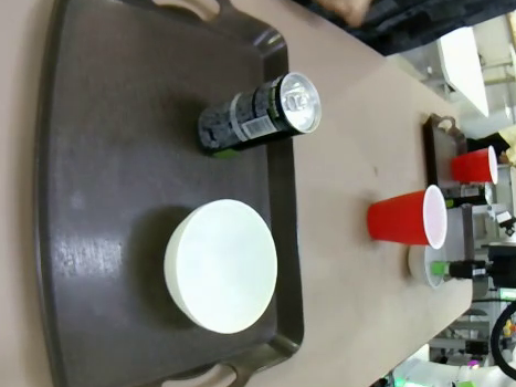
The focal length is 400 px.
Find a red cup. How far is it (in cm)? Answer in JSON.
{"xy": [410, 219], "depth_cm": 59.7}
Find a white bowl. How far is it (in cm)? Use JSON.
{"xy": [221, 253], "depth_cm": 34.0}
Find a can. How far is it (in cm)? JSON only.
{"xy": [283, 108], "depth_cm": 30.3}
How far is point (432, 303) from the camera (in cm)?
93.8
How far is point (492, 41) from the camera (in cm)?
376.3
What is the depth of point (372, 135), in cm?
71.0
